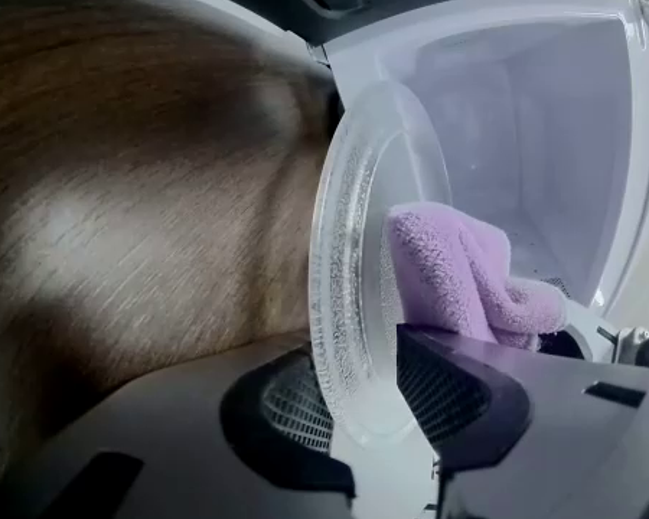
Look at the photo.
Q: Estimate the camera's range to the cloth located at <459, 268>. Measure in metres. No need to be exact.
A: 0.08 m
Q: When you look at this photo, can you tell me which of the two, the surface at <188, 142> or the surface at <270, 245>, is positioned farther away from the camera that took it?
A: the surface at <270, 245>
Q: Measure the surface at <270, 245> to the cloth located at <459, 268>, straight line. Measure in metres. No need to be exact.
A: 0.08 m
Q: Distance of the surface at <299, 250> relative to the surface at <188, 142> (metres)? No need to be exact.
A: 0.07 m
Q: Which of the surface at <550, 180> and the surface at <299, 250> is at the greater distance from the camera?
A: the surface at <550, 180>
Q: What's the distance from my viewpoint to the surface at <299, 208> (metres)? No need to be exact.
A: 0.11 m
